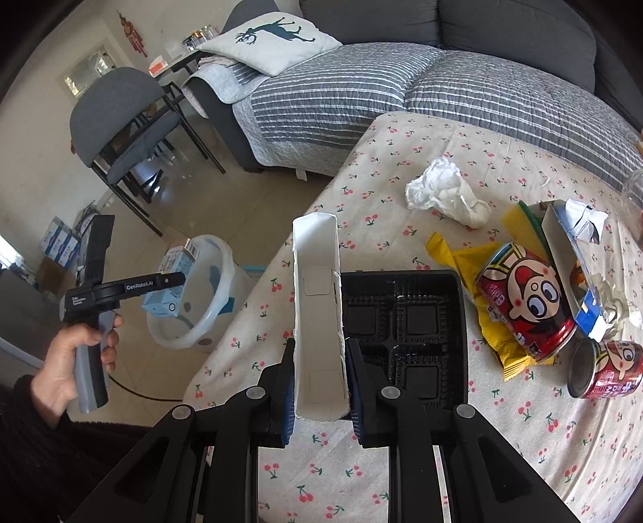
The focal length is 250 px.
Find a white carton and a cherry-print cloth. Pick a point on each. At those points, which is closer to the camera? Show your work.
White carton: at (320, 365), depth ≈ 9.7 cm
Cherry-print cloth: at (324, 464), depth ≈ 16.4 cm
Comparison: 9.7 < 16.4
Closer to the camera: white carton
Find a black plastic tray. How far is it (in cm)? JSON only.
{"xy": [405, 318], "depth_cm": 20.2}
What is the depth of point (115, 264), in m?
1.109
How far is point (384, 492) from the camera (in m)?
0.139
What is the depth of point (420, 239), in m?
0.235
